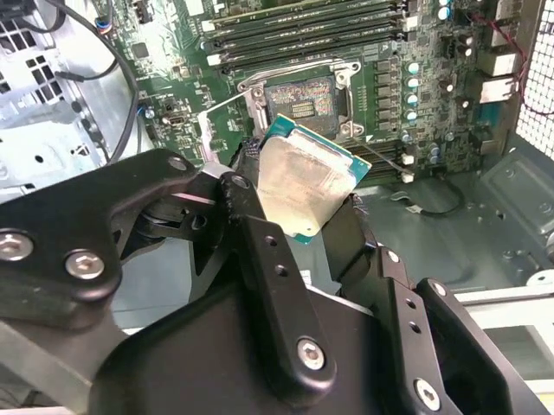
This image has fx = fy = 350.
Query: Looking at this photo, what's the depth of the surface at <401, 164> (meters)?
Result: It's 0.318 m away.
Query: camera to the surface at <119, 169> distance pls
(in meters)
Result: The camera is 0.088 m from the surface at <119, 169>.
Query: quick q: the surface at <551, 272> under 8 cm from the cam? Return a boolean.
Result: false
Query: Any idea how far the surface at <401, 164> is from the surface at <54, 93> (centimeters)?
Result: It's about 31.2 cm.
